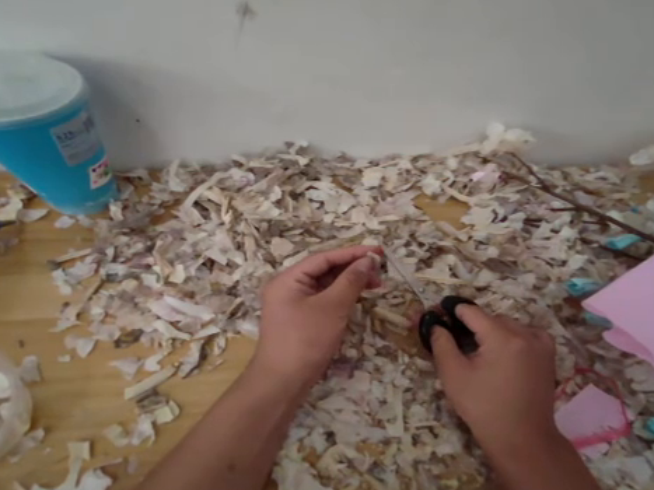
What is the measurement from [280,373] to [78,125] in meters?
0.27

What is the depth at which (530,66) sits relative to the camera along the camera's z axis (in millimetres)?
471

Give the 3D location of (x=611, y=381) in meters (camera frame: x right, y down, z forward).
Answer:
(0.221, 0.141, 0.348)

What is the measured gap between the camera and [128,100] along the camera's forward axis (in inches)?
14.92

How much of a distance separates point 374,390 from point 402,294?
10.7 centimetres

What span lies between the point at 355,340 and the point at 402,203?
181mm

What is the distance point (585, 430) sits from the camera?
0.32 metres

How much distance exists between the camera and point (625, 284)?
1.095ft

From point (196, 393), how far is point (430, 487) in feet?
0.58

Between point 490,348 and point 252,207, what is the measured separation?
24.9 centimetres

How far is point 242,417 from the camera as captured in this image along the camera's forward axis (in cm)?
25.4

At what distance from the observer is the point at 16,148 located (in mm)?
310

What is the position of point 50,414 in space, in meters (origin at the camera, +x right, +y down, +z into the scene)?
(-0.190, 0.155, 0.297)

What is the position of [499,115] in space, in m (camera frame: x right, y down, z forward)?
(0.182, -0.180, 0.478)

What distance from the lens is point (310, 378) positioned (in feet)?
0.93

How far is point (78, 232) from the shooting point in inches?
15.55

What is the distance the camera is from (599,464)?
31.0 cm
